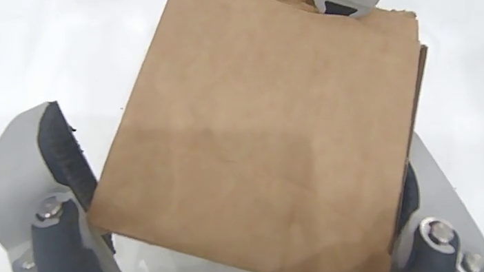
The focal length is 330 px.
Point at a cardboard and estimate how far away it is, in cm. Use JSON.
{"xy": [260, 148], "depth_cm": 8.9}
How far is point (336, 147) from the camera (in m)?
0.091
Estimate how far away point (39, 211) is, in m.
0.075
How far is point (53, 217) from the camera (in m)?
0.073
